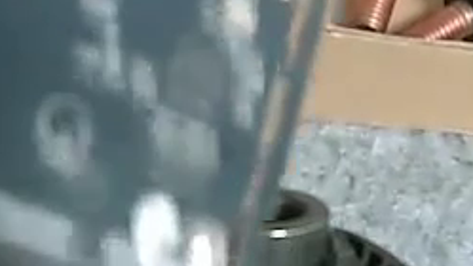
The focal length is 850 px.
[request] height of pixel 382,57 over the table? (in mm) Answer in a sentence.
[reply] It's 31 millimetres up.
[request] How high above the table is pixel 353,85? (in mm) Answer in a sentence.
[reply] It's 18 millimetres up.
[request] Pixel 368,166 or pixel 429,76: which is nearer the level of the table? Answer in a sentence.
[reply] It's pixel 368,166.
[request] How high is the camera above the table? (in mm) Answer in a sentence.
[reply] It's 176 millimetres up.
